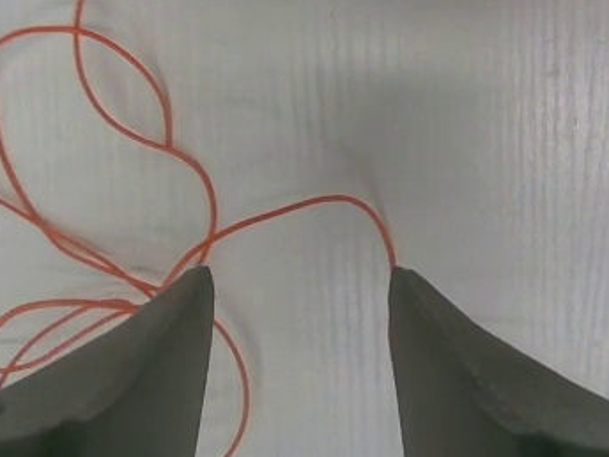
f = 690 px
How far is point x=153, y=16 from me, looking through this camera, in cm? Number only.

22.2

How far does the camera sit from point x=140, y=337, in cm? Number only.

10.5

Who is nearer to the camera, point x=163, y=434 or point x=197, y=101?

point x=163, y=434

how far away is point x=337, y=208 from the camera in this shot
Measure in cm. Number only.

22.5

Could you check if point x=57, y=266 is closer to the camera than 35 cm? Reply YES or NO.

YES

